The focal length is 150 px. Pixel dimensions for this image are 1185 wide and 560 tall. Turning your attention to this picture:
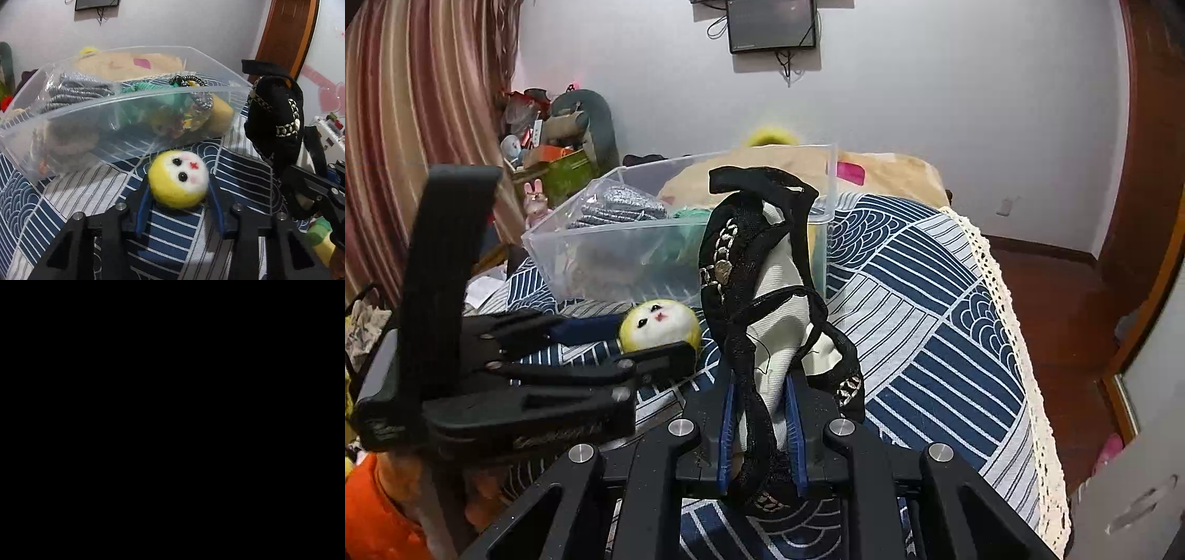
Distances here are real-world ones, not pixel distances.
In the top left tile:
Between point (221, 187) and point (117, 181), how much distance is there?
0.097 metres

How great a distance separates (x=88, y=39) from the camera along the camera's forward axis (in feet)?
3.216

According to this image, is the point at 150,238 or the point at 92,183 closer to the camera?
the point at 150,238

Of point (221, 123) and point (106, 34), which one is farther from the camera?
point (106, 34)

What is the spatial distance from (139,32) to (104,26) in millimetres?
348

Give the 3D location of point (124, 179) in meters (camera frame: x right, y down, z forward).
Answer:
(-0.044, 0.036, 0.129)

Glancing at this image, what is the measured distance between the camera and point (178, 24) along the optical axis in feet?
3.927

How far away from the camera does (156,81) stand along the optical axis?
10.44 inches

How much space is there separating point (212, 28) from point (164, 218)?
74.05 inches

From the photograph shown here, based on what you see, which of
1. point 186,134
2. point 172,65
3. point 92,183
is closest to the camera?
point 92,183

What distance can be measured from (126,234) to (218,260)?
0.252 feet

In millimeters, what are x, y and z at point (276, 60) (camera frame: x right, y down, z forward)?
(1372, -1080, 1429)

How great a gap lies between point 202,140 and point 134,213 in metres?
0.118

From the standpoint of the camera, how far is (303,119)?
0.074 meters

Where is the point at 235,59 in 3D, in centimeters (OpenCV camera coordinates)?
(87.5, -114.4, 175.5)

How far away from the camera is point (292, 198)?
0.281 ft

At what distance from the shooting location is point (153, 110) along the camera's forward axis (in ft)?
0.359

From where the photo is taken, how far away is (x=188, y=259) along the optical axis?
85 mm

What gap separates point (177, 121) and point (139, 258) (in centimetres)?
11.8

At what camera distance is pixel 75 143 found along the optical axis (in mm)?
102

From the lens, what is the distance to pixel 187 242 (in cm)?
9.6

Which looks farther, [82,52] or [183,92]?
[82,52]

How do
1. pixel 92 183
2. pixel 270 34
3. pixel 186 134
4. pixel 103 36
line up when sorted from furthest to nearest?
pixel 270 34 → pixel 103 36 → pixel 186 134 → pixel 92 183
